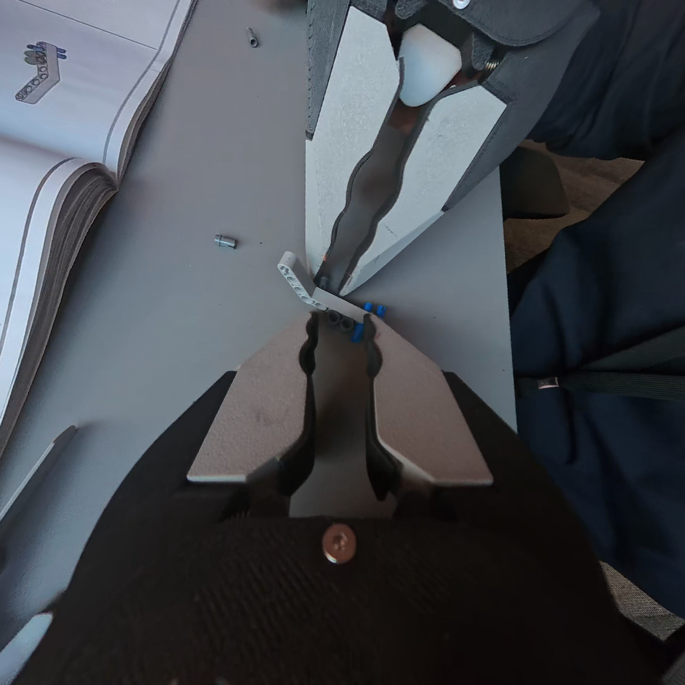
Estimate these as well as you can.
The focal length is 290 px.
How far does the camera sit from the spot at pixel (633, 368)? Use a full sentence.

From where the picture was taken, the spot at pixel (633, 368) is about 8.0 inches away.

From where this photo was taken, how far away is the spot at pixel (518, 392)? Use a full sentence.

The camera depth at the spot at pixel (518, 392) is 10.1 inches.

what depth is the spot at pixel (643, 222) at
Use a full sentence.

The distance from the camera to the spot at pixel (643, 222) is 8.3 inches.

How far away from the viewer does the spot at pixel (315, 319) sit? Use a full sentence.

Along the camera's viewing axis, the spot at pixel (315, 319) is 4.9 inches out.

